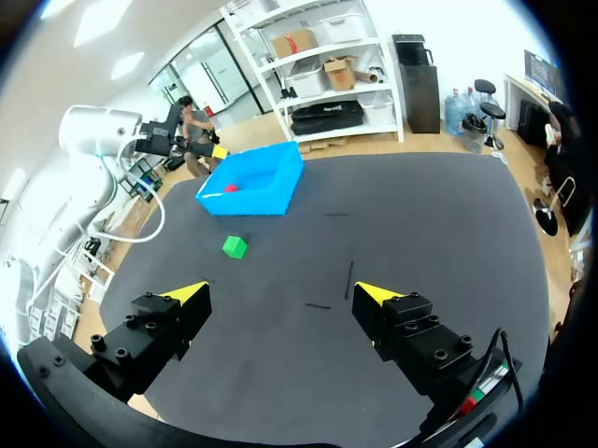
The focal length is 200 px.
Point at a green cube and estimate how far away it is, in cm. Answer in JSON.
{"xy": [234, 246], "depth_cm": 34.8}
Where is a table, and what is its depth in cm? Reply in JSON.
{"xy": [403, 233], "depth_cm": 26.7}
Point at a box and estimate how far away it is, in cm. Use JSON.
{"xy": [248, 203], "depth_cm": 39.5}
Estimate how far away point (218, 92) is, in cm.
324.2
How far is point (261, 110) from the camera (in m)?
3.40
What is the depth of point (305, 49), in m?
1.17
